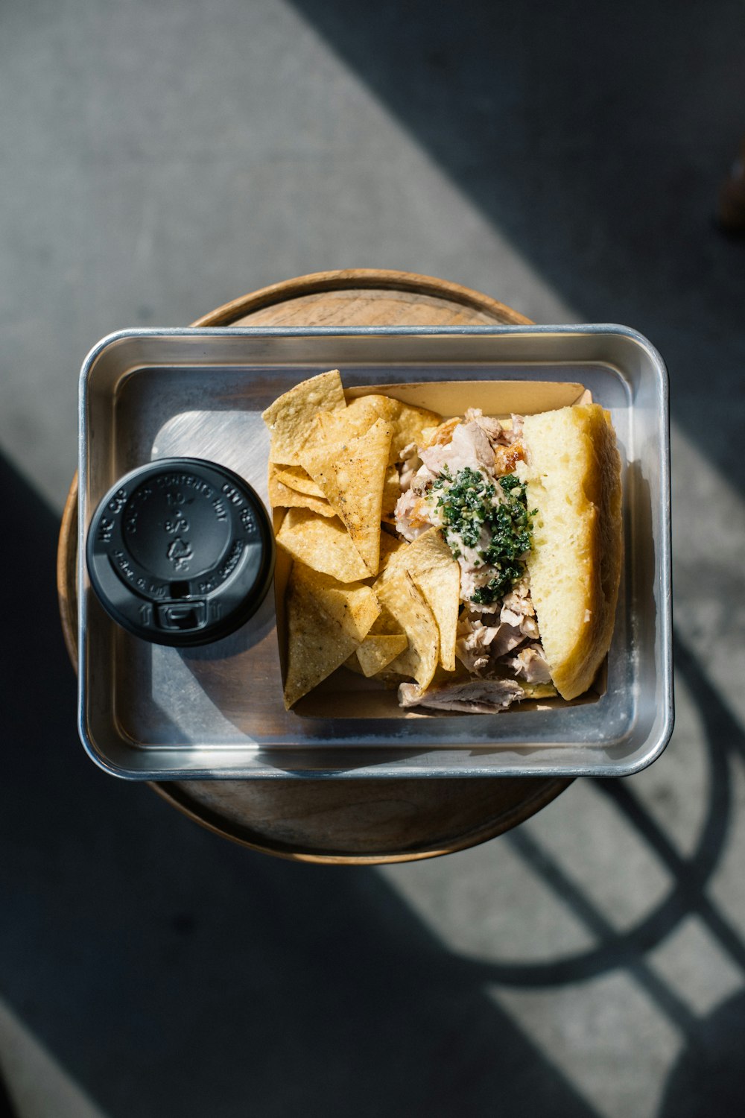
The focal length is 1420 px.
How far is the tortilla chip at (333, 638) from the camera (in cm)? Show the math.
Opposite edges: (295, 560), (289, 709)
True size ~ 7.5 cm
Size in the image = sqrt((295 - 289)**2 + (709 - 560)**2) = 149 px
Depth = focal length * true size / size in the image = 1420 * 7.5 / 149 = 71.5 cm
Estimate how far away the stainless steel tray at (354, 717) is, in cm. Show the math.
Opposite edges: (77, 549), (671, 549)
True size ~ 31.9 cm
Size in the image = 671 - 77 = 594 px
Depth = focal length * true size / size in the image = 1420 * 31.9 / 594 = 76.3 cm
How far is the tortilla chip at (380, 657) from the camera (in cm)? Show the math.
Opposite edges: (363, 674), (405, 634)
True size ~ 2.9 cm
Size in the image = sqrt((405 - 363)**2 + (674 - 634)**2) = 58 px
Depth = focal length * true size / size in the image = 1420 * 2.9 / 58 = 71.0 cm
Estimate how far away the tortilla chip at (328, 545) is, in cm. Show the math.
Opposite edges: (277, 534), (369, 575)
True size ~ 5.2 cm
Size in the image = sqrt((369 - 277)**2 + (575 - 534)**2) = 101 px
Depth = focal length * true size / size in the image = 1420 * 5.2 / 101 = 73.1 cm
